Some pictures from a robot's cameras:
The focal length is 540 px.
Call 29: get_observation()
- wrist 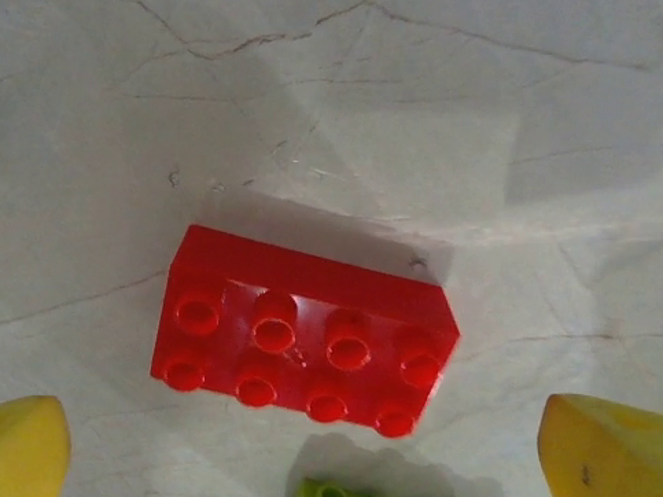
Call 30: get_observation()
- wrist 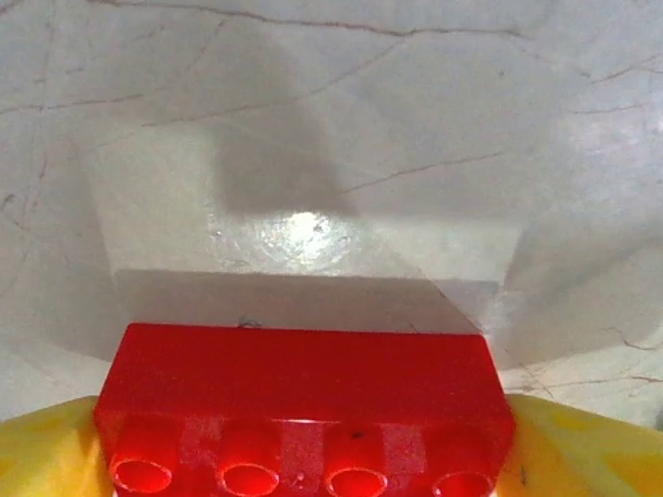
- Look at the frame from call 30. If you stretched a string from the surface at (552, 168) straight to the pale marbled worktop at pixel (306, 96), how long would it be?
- 37 mm.
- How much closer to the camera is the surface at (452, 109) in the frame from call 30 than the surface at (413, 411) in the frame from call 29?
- 55 mm.
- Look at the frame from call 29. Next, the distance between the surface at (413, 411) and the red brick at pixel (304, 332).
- 33 mm.
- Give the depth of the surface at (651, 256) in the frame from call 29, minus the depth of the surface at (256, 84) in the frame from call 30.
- 63 mm.
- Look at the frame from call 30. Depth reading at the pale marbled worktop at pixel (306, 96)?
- 71 mm.
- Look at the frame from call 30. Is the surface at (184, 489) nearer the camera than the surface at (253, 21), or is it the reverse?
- The surface at (253, 21).
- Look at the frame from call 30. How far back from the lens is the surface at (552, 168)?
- 78 mm.
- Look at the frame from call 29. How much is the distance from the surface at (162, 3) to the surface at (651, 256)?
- 124 mm.
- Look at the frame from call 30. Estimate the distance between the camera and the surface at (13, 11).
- 63 mm.
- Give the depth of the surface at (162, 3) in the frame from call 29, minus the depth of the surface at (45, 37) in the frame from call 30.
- 37 mm.
